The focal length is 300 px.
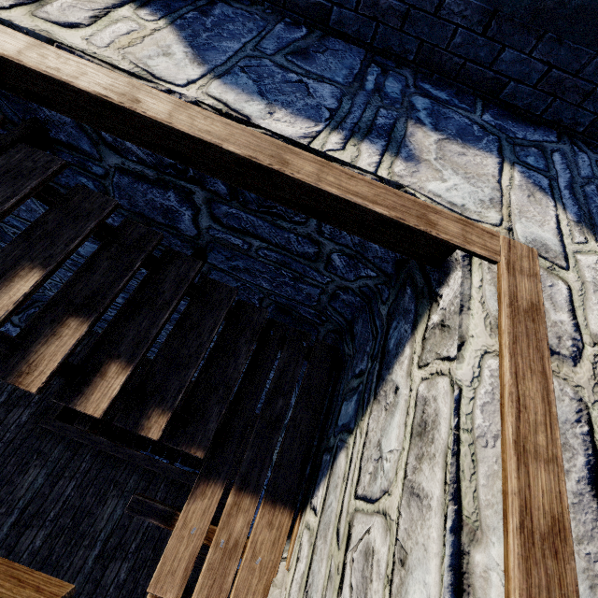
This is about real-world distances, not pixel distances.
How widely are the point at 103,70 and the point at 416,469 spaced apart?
8.09 feet

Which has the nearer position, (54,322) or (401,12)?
(54,322)

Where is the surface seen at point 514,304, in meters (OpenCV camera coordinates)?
(1.02, 0.02, 1.41)

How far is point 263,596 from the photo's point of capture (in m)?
2.13

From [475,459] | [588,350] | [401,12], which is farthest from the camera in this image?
[401,12]

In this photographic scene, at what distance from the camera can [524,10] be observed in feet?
6.59

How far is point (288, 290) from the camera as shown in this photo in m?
3.04

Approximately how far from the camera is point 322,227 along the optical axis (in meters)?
2.19

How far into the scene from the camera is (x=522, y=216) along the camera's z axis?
1.82m

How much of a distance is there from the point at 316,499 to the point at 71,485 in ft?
18.4

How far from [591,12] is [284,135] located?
218 cm

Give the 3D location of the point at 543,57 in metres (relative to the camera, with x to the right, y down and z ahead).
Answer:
(1.77, -1.75, 2.16)

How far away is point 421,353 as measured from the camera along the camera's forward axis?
1547 mm

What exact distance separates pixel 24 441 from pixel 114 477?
1.79 m

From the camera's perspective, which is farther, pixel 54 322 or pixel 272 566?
pixel 272 566

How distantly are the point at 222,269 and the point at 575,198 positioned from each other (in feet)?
9.58

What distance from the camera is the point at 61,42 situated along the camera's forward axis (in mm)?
1688

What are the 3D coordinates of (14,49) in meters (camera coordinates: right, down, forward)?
(-1.45, -1.27, 1.52)

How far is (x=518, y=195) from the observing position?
1913 mm

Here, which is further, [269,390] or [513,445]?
[269,390]

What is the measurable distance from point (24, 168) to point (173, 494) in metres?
5.85

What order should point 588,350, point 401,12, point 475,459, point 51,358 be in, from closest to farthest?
point 475,459, point 588,350, point 51,358, point 401,12

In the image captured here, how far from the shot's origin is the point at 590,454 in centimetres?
116
